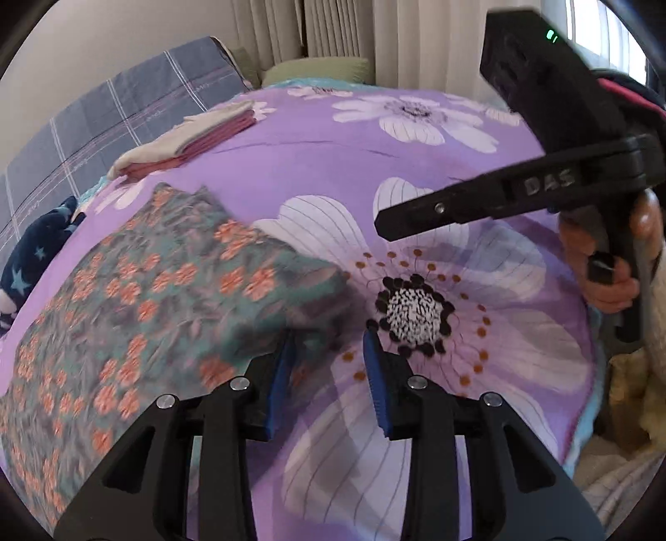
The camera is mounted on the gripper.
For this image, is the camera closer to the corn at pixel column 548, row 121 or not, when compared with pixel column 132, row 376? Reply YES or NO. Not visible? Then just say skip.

skip

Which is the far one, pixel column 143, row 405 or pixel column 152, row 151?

pixel column 152, row 151

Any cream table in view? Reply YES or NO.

NO

